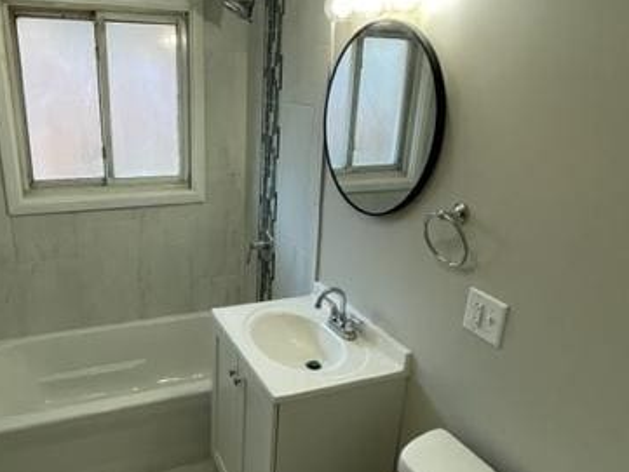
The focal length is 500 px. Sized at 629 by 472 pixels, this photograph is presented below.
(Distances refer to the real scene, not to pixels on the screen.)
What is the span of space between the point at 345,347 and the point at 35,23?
1.96 metres

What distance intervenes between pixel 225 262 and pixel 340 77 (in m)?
1.36

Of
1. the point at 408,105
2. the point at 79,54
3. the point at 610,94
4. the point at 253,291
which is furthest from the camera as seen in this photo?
the point at 253,291

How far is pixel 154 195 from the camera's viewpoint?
2.46 metres

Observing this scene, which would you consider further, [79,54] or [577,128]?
[79,54]

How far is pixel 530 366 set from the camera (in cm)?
122

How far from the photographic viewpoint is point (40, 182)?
90.2 inches

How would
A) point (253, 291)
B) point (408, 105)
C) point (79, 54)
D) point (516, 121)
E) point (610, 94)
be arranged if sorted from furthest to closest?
point (253, 291), point (79, 54), point (408, 105), point (516, 121), point (610, 94)

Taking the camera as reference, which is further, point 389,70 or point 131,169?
point 131,169

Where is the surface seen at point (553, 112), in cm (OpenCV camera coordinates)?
(48, -25, 112)

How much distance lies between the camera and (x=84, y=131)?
2.35 meters

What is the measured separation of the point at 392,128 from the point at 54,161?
1.69m

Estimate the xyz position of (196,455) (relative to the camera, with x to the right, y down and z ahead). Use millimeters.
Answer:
(-542, 991, 2176)

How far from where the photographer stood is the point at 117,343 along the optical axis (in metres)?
2.57

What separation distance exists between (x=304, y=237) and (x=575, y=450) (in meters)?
1.26

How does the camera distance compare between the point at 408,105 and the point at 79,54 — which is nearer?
the point at 408,105

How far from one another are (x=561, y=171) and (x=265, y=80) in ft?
4.99

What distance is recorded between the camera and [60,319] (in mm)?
2425

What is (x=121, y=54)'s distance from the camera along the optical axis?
2.33m

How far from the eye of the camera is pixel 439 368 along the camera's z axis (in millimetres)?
1490

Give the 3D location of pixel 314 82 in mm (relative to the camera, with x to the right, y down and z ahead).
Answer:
(-14, -582, 1934)

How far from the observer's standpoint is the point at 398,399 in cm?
162

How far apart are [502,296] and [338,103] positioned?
870 mm
